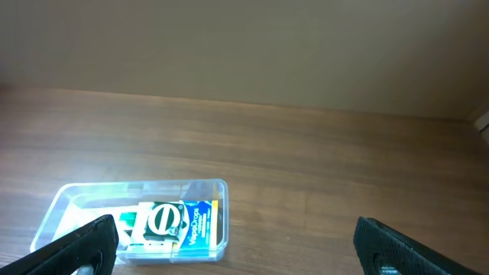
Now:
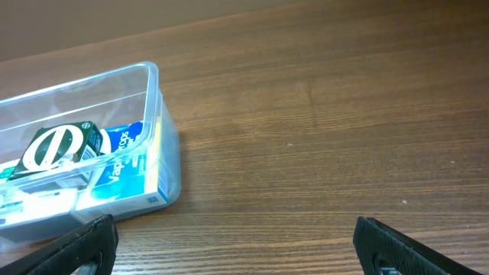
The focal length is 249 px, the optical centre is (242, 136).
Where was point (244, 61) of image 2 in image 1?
[270, 159]
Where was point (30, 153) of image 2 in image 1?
[152, 218]
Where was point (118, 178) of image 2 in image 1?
[194, 242]
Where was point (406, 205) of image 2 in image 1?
out of view
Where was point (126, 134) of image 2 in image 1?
[197, 210]
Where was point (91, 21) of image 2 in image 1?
[164, 85]
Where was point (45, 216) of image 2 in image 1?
[157, 257]
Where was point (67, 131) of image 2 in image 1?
[171, 209]
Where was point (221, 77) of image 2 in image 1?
[254, 169]
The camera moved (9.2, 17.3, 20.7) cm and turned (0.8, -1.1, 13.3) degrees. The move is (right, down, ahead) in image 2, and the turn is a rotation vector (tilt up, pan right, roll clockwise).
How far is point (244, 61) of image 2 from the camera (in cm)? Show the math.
Same point in image 1: (270, 159)
Lens distortion: small
Without the rotation = (270, 159) rotated by (-0.8, 1.1, -13.3) degrees = (280, 155)
Shift in y = 155 - 61 = 94 px
Pixels from centre = 155 - 136 = 19 px
Depth = (focal length * move down - pixels from centre * move ahead) / shift = (249 * 17.3 - 19 * 20.7) / 94 = (4307.7 - 393.3) / 94 = 3914.4 / 94 = 41.6 cm
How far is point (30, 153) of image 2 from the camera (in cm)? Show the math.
Same point in image 1: (152, 218)
Lens distortion: small
Without the rotation = (152, 218) rotated by (-0.8, 1.1, -13.3) degrees = (178, 239)
Shift in x = 178 - 30 = 148 px
Pixels from centre = 178 - 242 = -64 px
Depth = (focal length * move right - pixels from centre * move ahead) / shift = (249 * 9.2 - (-64) * 20.7) / 148 = (2290.8 - (-1324.8)) / 148 = 3615.6 / 148 = 24.4 cm
